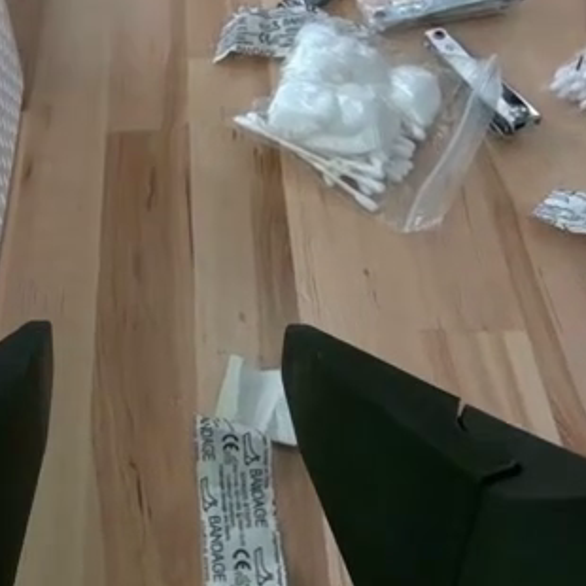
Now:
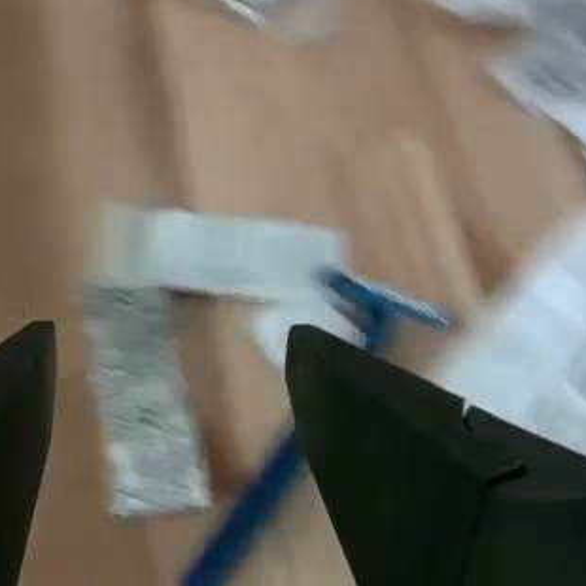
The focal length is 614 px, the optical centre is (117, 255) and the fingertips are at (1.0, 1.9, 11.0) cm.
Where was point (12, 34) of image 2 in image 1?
[156, 195]
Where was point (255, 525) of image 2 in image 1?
out of view
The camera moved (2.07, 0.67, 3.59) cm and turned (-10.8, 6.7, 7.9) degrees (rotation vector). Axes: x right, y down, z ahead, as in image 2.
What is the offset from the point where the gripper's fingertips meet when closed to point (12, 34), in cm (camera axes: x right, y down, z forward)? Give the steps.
In image 1: (156, 195)
Lens distortion: small
Without the rotation = (156, 195) rotated by (10.8, -6.7, -7.9) degrees = (67, 75)
Parallax in x = 67 - 12 = 55 px
Pixels from centre = 67 - 117 = -50 px
Depth = (focal length · move right - pixels from centre · move ahead) / parallax = (614 · 2.07 - (-50) · 3.59) / 55 = (1270.98 - (-179.5)) / 55 = 1450.48 / 55 = 26.4 cm
Right of the camera = (x - centre x) · depth / focal length = (12 - 117) · 26.4 / 614 = -4.5 cm
Down from the camera = (y - centre y) · depth / focal length = (34 - 255) · 26.4 / 614 = -9.5 cm
From the fingertips = (right, down, depth) - fingertips = (-4.5, -9.5, 26.4) - (1.0, 1.9, 11.0) = (-5.5, -11.4, 15.4) cm
Would closing now pinch that exact spot? no
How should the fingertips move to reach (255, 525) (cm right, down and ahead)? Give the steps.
In image 1: out of view, so can't triangulate
Depth by eye ≈ 19.1 cm
Right of the camera = (x - centre x) · depth / focal length = (255 - 117) · 19.1 / 614 = 4.3 cm
Down from the camera = (y - centre y) · depth / focal length = (525 - 255) · 19.1 / 614 = 8.4 cm
From the fingertips = (right, down, depth) - fingertips = (4.3, 8.4, 19.1) - (1.0, 1.9, 11.0) = (3.3, 6.5, 8.1) cm
Would closing now pinch that exact spot? no
